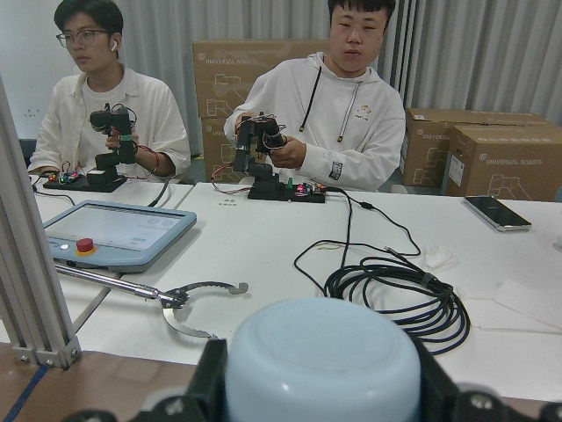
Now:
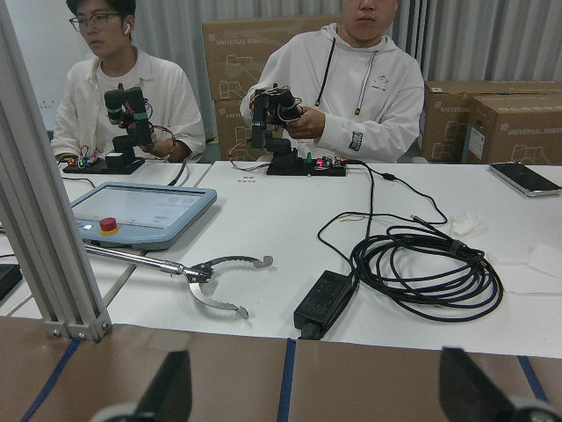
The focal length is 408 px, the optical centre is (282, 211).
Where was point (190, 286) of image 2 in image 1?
[164, 311]
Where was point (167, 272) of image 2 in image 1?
[141, 296]
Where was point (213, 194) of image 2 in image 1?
[193, 217]
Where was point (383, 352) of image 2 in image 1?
hidden
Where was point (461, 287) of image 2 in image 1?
[430, 321]
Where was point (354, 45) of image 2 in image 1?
[339, 74]
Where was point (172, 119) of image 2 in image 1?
[157, 135]
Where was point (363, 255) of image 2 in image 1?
[337, 285]
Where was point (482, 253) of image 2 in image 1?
[451, 287]
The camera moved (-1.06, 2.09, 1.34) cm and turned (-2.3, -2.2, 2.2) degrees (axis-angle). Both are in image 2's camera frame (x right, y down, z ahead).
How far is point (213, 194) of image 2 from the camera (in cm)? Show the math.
Match in image 1: (193, 217)
Lens distortion: small
Without the rotation = (193, 217) rotated by (2.3, 2.2, -2.2) degrees = (209, 204)
Disparity in y = 204 - 194 = 10 px
Pixels from centre = 204 - 211 = -7 px
Depth = (focal length × move down - pixels from centre × move ahead) / disparity = (408 × 2.09 - (-7) × 1.34) / 10 = (852.72 - (-9.38)) / 10 = 862.1 / 10 = 86.2 cm
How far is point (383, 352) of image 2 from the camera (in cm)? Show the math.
Match in image 1: hidden, so can't triangulate
Estimated depth ≈ 43.0 cm
